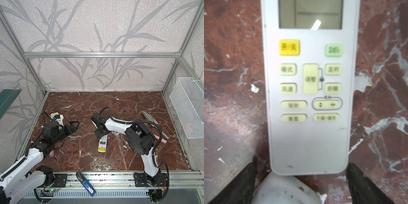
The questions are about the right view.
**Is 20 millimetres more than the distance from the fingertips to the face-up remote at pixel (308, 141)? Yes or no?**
No

